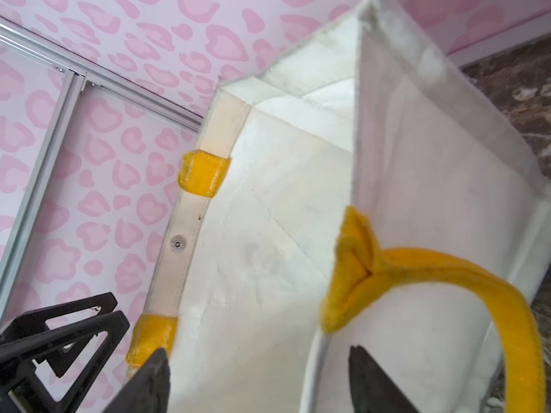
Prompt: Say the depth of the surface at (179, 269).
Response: 10.2 in.

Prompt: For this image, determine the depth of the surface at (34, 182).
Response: 20.0 in.

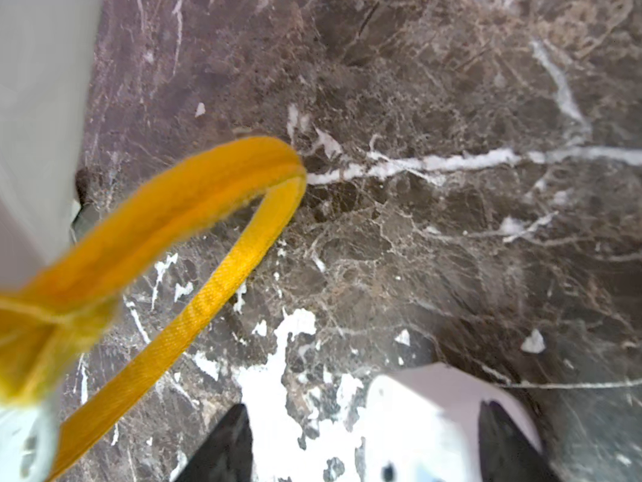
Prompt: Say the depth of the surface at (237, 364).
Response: 9.6 in.

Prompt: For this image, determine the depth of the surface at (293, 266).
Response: 8.6 in.

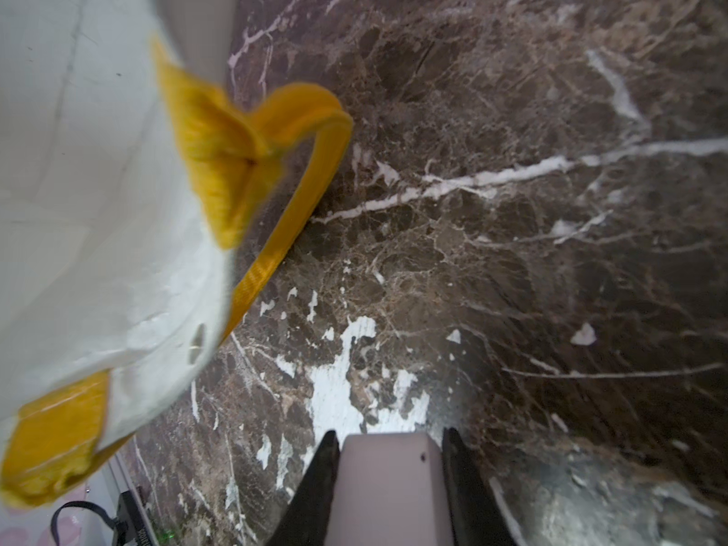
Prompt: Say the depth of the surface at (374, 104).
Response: 7.4 in.

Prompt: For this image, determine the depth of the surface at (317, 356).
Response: 8.2 in.

